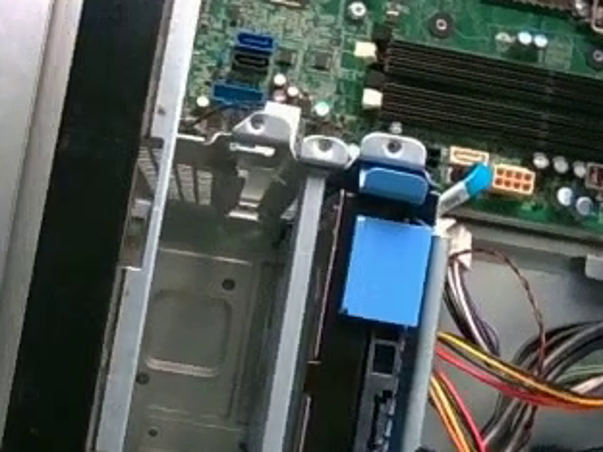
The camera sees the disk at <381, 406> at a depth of 0.202 m.
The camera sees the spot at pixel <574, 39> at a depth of 0.365 m.
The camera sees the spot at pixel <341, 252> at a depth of 0.203 m.
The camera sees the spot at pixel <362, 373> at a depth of 0.202 m.
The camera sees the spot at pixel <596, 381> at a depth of 0.325 m.
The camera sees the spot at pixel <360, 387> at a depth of 0.201 m.
